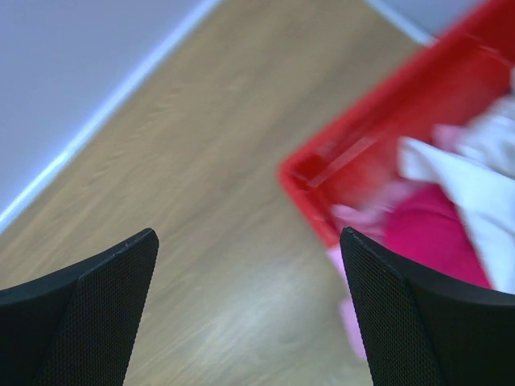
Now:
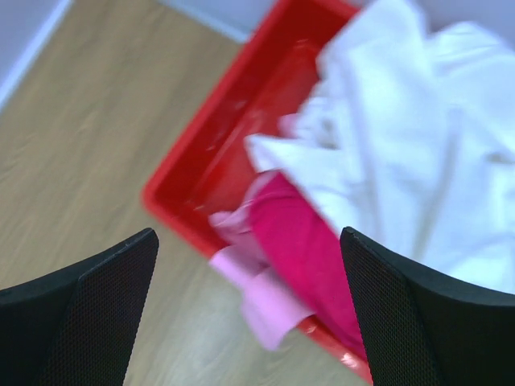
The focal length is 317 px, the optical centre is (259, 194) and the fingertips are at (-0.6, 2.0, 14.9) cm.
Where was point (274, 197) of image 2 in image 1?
[424, 210]
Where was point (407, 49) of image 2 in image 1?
out of view
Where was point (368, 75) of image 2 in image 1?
out of view
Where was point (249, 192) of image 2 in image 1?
[385, 196]
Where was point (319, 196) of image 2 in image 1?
[480, 225]
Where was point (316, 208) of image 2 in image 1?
[471, 237]
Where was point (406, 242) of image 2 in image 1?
out of view
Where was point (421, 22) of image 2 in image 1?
out of view
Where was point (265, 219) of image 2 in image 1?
[404, 229]
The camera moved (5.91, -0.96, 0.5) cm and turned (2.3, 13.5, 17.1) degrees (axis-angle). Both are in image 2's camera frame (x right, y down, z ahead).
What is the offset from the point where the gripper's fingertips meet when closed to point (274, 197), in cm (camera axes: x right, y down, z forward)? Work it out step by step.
In image 1: (424, 210)
Lens distortion: small
Corrected for the turn = (424, 210) rotated by (-2.3, -13.5, -17.1) degrees = (338, 186)
Parallax in x = 338 − 274 = 64 px
Pixels from centre = 338 − 259 = 79 px
Depth = (focal length × move right − pixels from centre × move ahead) ÷ parallax = (317 × 5.91 − 79 × 0.5) ÷ 64 = (1873.47 − 39.5) ÷ 64 = 1833.97 ÷ 64 = 28.7 cm
Right of the camera = (x − centre x) × depth ÷ focal length = (274 − 259) × 28.7 ÷ 317 = 1.4 cm
Down from the camera = (y − centre y) × depth ÷ focal length = (197 − 194) × 28.7 ÷ 317 = 0.3 cm
Offset = (right, down, depth) − fingertips = (1.4, 0.3, 28.7) − (-0.6, 2.0, 14.9) = (2.0, -1.7, 13.8) cm
Between the fingers? no
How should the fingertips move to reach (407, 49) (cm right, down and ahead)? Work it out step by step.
In image 1: out of view, so can't triangulate
Depth ≈ 25.4 cm
Right of the camera ≈ 12.0 cm
Down from the camera ≈ -11.8 cm
Offset = (right, down, depth) − fingertips = (12.0, -11.8, 25.4) − (-0.6, 2.0, 14.9) = (12.6, -13.8, 10.5) cm
Between the fingers? no
